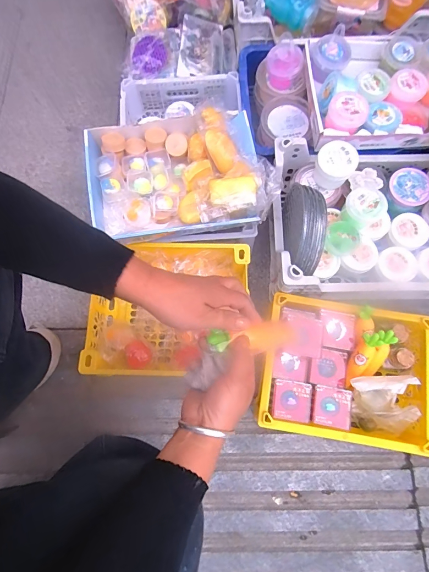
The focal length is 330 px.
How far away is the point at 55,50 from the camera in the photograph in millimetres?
900

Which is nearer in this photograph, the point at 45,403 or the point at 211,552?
the point at 211,552

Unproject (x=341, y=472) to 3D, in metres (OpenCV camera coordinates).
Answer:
(0.231, 0.338, 0.592)

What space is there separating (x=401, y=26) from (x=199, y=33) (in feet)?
1.432

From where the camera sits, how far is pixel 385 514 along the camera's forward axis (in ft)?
1.876

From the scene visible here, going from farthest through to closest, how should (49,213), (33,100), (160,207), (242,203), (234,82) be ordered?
1. (33,100)
2. (234,82)
3. (160,207)
4. (242,203)
5. (49,213)

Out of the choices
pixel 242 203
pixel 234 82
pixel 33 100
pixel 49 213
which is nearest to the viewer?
pixel 49 213

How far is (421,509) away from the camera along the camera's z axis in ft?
1.902

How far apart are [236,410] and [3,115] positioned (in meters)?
0.921

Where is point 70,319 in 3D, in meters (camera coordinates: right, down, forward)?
(-0.300, 0.070, 0.677)

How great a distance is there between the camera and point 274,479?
0.591 meters

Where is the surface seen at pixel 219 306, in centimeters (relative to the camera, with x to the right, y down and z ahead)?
(0.5, 2.1, 33.8)

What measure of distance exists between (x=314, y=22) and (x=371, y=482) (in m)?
0.949

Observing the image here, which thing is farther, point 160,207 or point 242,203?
point 160,207

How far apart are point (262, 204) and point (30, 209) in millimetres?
359

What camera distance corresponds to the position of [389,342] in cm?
56.3

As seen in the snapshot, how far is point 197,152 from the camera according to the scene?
0.623m

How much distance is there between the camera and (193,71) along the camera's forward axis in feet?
2.463

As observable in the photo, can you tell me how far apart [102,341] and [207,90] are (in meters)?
0.598

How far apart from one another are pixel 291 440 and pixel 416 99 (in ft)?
2.246

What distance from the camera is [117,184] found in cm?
60.6

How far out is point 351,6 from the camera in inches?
26.63
